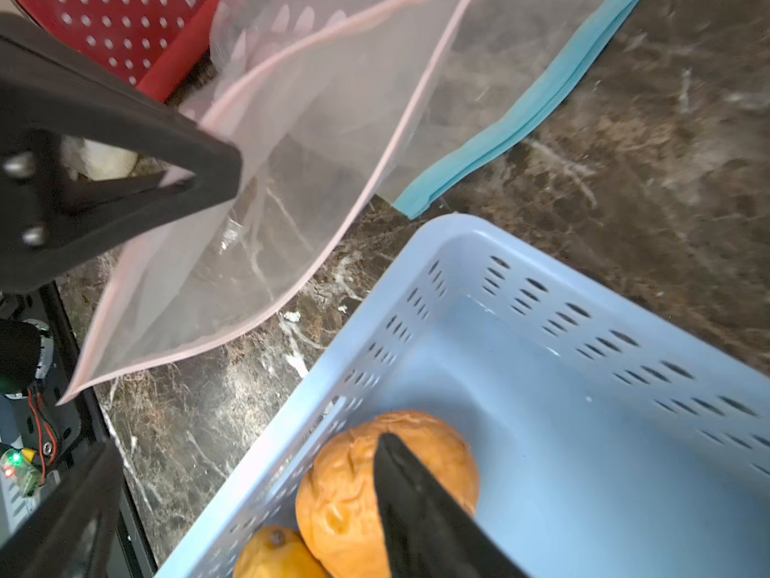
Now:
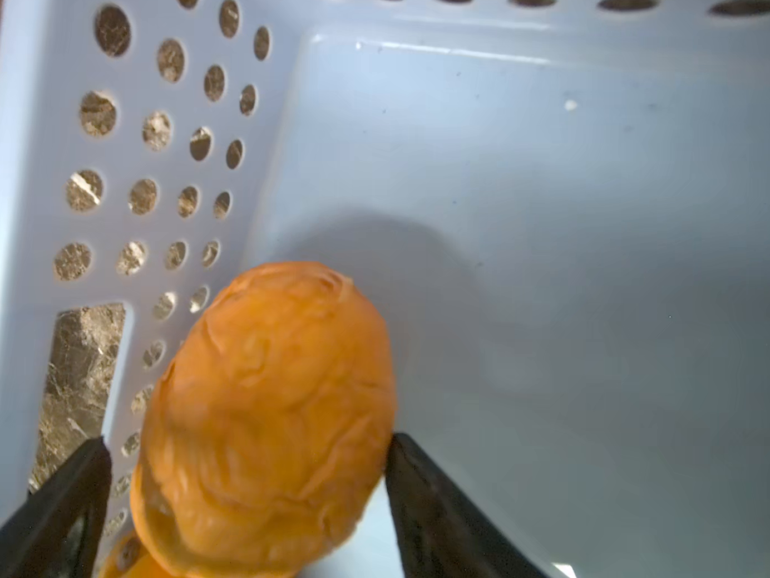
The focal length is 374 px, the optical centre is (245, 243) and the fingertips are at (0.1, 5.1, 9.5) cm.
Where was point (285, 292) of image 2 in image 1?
[442, 438]
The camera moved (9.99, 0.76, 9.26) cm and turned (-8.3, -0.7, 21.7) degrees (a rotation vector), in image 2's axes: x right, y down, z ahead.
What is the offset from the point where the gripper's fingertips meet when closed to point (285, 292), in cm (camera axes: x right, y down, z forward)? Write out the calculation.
Same point in image 1: (442, 438)
Lens distortion: small
With the camera's turn undone = (442, 438) rotated by (8.3, 0.7, -21.7) degrees = (484, 294)
Disparity in x = 484 - 285 = 199 px
Pixels from centre = 484 - 245 = 239 px
Depth = (focal length * move right - pixels from centre * move ahead) / disparity = (374 * 9.99 - 239 * 9.26) / 199 = (3736.26 - 2213.14) / 199 = 1523.12 / 199 = 7.7 cm
Right of the camera = (x - centre x) * depth / focal length = (285 - 245) * 7.7 / 374 = 0.8 cm
Down from the camera = (y - centre y) * depth / focal length = (292 - 243) * 7.7 / 374 = 1.0 cm
Offset = (right, down, depth) - fingertips = (0.8, 1.0, 7.7) - (0.1, 5.1, 9.5) = (0.7, -4.1, -1.8) cm
Between the fingers? no
